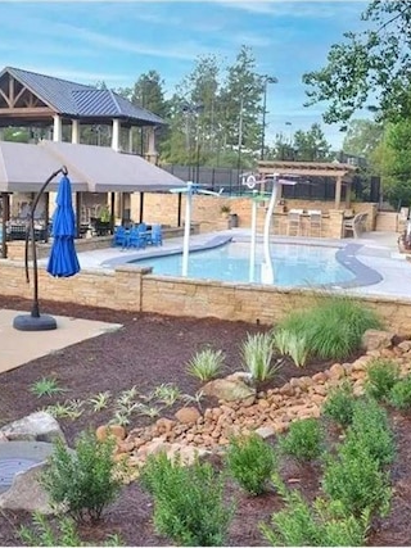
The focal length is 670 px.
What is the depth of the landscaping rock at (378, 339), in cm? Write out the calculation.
Edge pixels: (361, 340), (394, 340)
Physical size ≈ 37.0 cm
Size in the image = 394 - 361 = 33 px
Distance from the camera = focal length · physical size / size in the image = 670 · 37.0 / 33 = 751.2 cm
